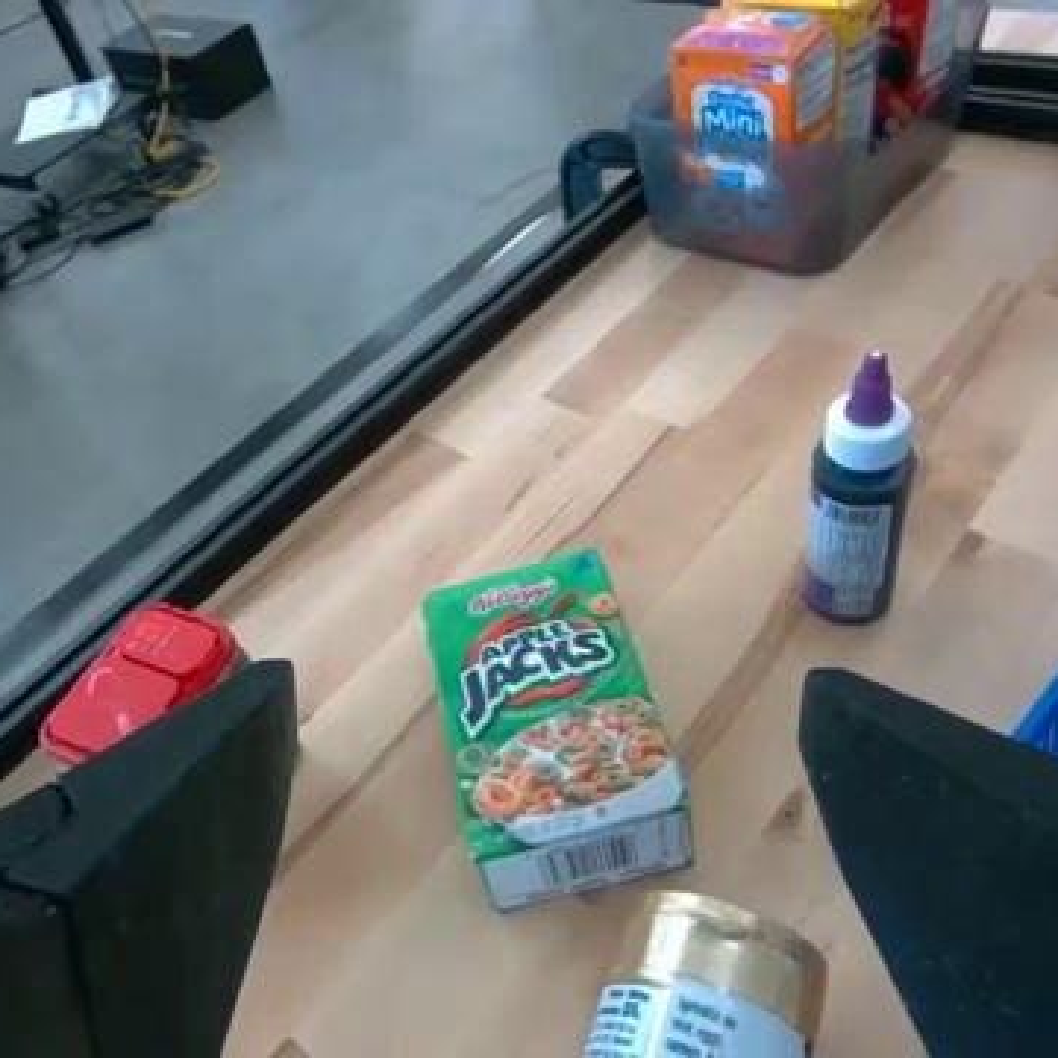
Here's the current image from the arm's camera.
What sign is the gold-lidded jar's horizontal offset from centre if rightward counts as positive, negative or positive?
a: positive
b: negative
a
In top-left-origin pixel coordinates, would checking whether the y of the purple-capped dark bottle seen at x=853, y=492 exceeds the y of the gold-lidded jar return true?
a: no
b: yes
a
